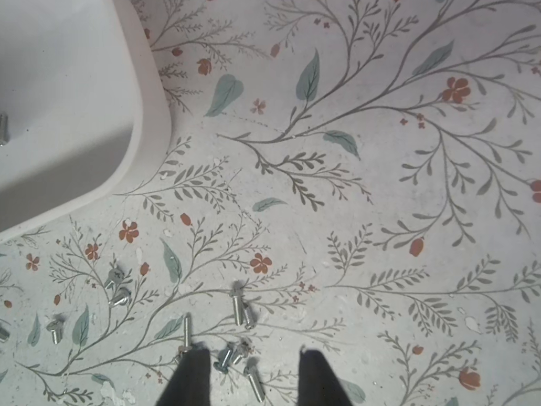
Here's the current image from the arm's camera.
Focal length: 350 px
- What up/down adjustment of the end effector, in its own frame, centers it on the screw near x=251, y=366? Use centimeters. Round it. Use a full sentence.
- The up/down offset of the screw near x=251, y=366 from the tool axis, in the gripper's frame, is 14 centimeters down.
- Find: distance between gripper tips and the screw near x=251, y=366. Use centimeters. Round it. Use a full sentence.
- The Euclidean distance from the gripper fingertips to the screw near x=251, y=366 is 17 centimeters.
